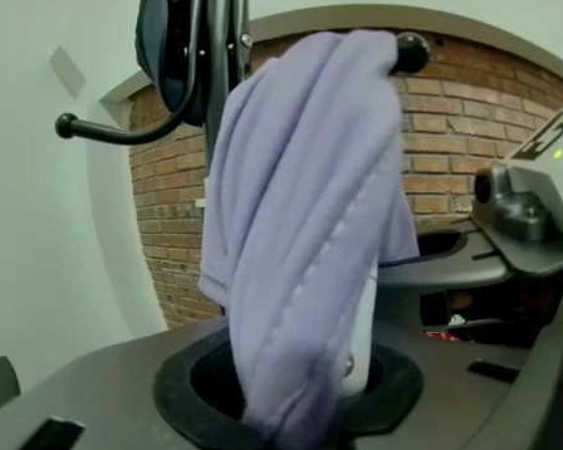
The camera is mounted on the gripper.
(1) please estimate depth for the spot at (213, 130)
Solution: Depth: 13.5 cm.
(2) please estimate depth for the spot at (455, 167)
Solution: Depth: 42.2 cm.
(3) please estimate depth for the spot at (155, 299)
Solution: Depth: 81.4 cm.
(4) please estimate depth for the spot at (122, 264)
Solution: Depth: 67.3 cm.
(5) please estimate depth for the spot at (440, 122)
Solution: Depth: 40.7 cm.
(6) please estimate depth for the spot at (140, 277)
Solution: Depth: 75.1 cm.
